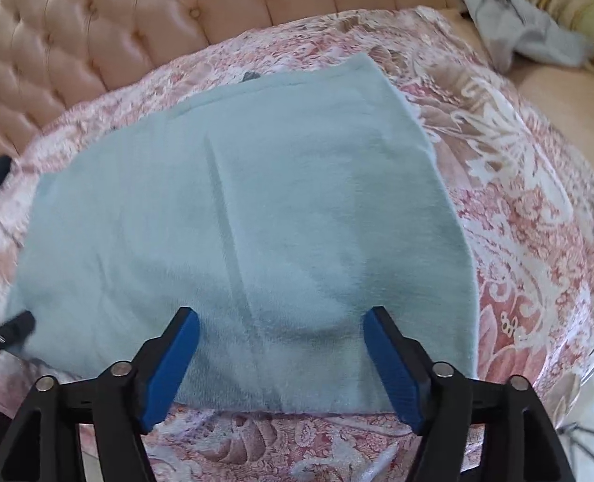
The camera's distance to pixel (154,187) comes out to 15.7 centimetres.
The scene depth at pixel (167,230) is 14.1 centimetres.
In the depth comparison of pixel (141,69) and pixel (305,229), the closer one is pixel (305,229).
The distance from the camera to pixel (347,426) is 10.4 centimetres.
The distance from pixel (199,161) to pixel (347,426) is 15.9 centimetres.
The distance between the lens and pixel (88,299) is 13.1 centimetres.
From the viewpoint of this photo, pixel (199,161) is 15.8 centimetres away.
